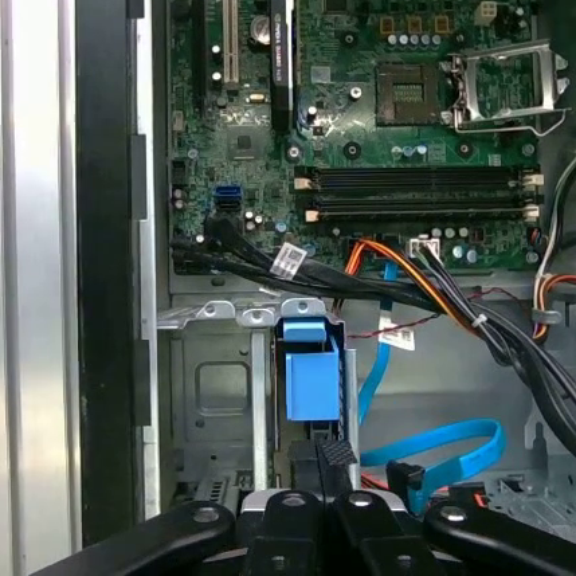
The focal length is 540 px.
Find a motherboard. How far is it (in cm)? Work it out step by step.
Position in the image: (329, 73)
Opposite edges: (171, 102), (541, 102)
Size in the image = 541 − 171 = 370 px
Real size ≈ 24.2 cm
Depth = focal length × real size ÷ size in the image = 540 × 24.2 ÷ 370 = 35.3 cm
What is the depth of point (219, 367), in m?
0.361
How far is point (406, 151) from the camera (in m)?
0.347
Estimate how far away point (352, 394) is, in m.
0.218
